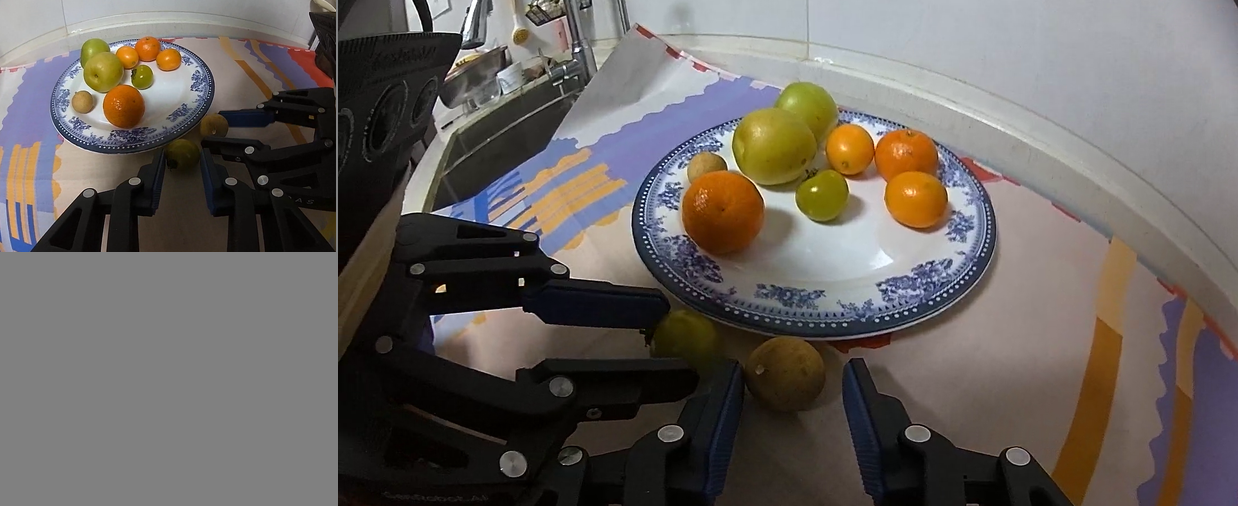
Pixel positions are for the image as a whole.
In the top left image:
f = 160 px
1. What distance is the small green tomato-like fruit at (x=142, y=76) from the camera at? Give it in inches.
6.8 inches
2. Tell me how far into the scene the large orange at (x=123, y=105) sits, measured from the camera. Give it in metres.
0.126 metres
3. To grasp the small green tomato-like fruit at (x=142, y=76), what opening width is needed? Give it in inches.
1.1 inches
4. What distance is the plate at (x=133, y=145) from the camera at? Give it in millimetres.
126 millimetres
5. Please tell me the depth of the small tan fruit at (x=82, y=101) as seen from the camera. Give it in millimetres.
140 millimetres
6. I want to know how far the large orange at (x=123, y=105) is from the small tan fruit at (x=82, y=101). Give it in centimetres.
5.8 centimetres
